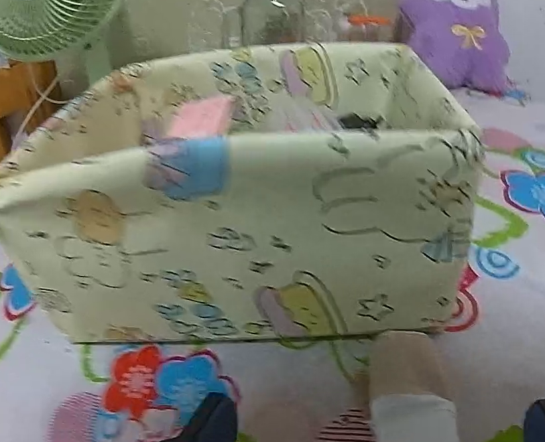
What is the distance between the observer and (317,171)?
12.6 centimetres

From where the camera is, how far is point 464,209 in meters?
0.131

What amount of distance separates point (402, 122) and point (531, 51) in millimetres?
537

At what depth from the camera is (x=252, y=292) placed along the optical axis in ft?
0.526

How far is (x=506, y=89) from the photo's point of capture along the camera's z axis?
457 mm

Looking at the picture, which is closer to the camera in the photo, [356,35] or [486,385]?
[486,385]

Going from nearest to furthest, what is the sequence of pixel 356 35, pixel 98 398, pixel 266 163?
pixel 266 163, pixel 98 398, pixel 356 35

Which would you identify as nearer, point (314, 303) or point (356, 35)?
point (314, 303)

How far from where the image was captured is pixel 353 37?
497 mm

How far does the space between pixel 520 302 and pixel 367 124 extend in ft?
0.446

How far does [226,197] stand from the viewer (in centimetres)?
13.5

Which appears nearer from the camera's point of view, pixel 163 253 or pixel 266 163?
pixel 266 163

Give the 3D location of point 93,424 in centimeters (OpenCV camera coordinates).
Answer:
(-8.7, 8.5, 15.9)

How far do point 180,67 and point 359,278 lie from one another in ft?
0.616

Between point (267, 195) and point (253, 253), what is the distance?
0.025m

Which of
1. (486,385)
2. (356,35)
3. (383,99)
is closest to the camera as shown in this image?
(486,385)

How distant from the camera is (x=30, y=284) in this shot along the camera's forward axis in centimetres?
16.4

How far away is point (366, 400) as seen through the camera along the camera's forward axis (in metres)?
0.152

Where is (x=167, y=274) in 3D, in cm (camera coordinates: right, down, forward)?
(-4.1, 1.9, 15.7)

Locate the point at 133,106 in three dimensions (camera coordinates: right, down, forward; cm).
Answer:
(-9.8, -7.9, 26.5)

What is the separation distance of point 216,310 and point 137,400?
5.8cm

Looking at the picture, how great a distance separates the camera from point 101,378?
180mm

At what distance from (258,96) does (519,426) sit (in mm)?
236
